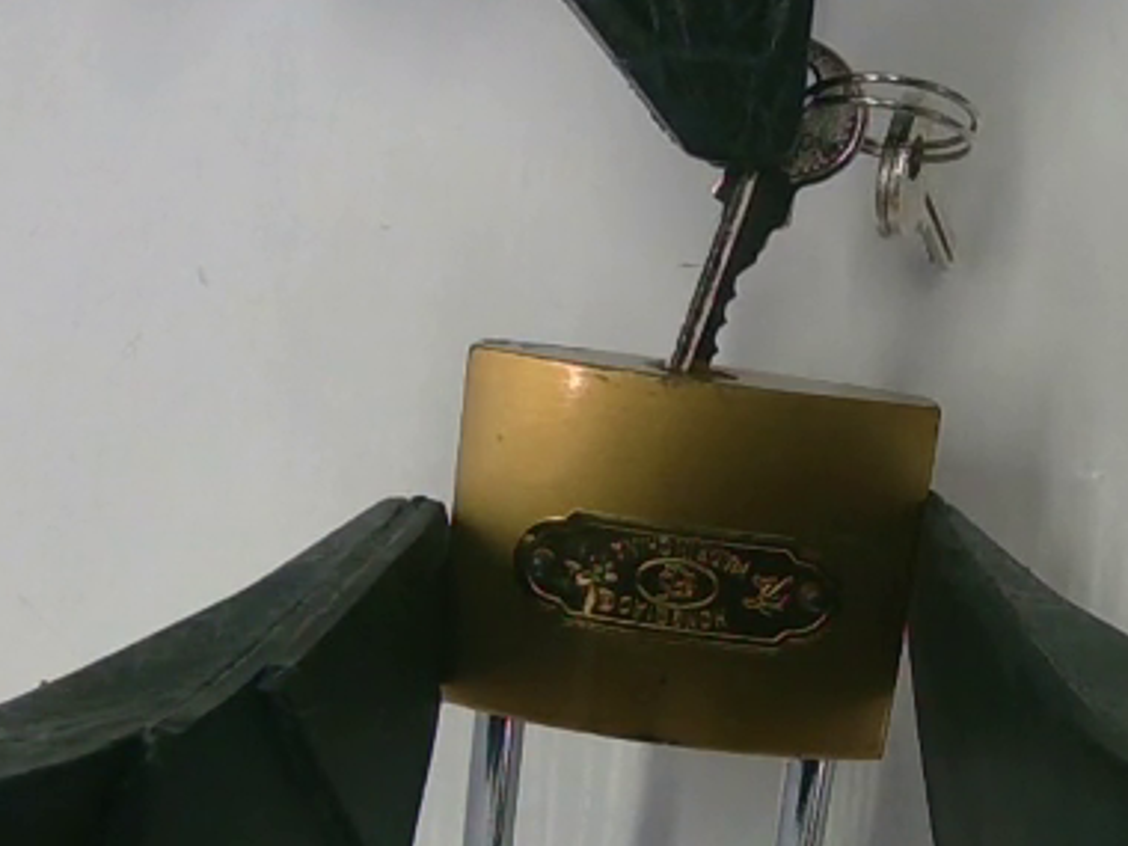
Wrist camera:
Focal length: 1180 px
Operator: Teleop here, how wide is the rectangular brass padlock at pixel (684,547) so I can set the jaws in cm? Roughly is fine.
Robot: Looks like 5 cm.
